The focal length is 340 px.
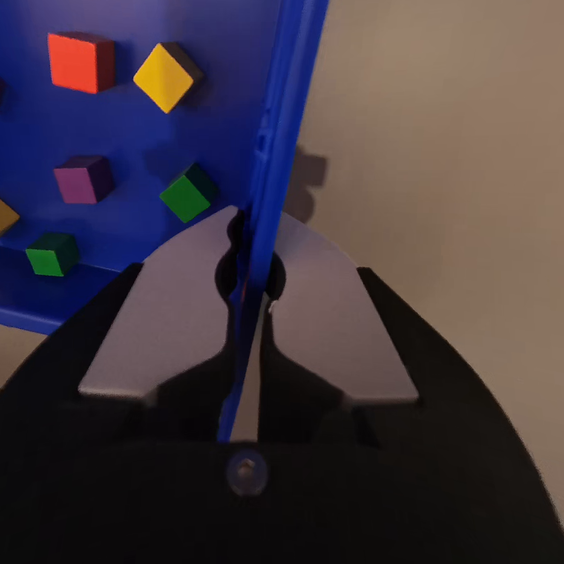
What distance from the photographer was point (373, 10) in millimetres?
132

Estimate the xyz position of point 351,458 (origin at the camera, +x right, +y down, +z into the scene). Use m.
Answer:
(0.009, 0.025, 0.057)

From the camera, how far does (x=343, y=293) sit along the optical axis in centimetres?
9.0

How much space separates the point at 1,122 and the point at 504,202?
0.887 ft

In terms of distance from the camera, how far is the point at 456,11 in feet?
0.431

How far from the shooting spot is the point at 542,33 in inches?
5.34

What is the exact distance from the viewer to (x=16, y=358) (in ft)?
0.995

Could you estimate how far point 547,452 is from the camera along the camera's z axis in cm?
31.4

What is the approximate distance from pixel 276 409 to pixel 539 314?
0.196 m

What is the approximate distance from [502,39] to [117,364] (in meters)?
0.182

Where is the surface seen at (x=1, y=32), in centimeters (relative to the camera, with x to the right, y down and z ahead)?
(-13.6, -12.0, 13.6)

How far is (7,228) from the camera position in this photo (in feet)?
0.627

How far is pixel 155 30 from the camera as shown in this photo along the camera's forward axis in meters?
0.135

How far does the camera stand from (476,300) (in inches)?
8.83

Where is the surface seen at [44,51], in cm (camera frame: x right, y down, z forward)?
(-11.6, -11.2, 14.1)
